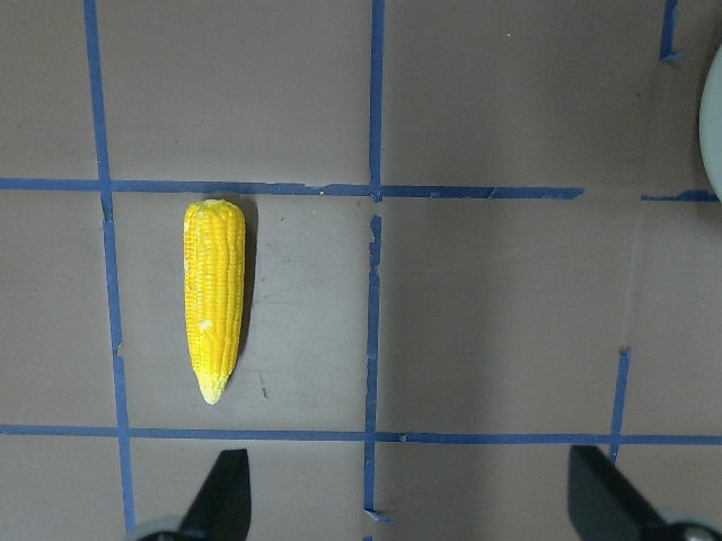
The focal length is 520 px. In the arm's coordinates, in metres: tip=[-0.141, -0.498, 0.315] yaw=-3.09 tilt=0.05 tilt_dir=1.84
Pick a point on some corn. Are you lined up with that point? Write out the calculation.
Corn: pixel (214, 225)
Spot straight below the gripper: (376, 279)
Offset right in the picture ≈ -0.131 m
Offset up in the picture ≈ 0.055 m
Picture right, in the arm's axes = (cos(yaw), sin(yaw)) = (cos(-3.09), sin(-3.09)) = (-0.999, -0.052)
Picture up, in the arm's axes = (-sin(yaw), cos(yaw)) = (0.052, -0.999)
Move = offset right × picture right + offset up × picture up = -0.131 × (-0.999, -0.052) + 0.055 × (0.052, -0.999) = (0.134, -0.048) m
Target = tip + move = (-0.141, -0.498) + (0.134, -0.048) = (-0.007, -0.546) m
Distance to move = √(0.134² + (-0.048)²) = 0.142 m
Lined up (within 0.02 m)? 0.142 ≥ 0.02, so no
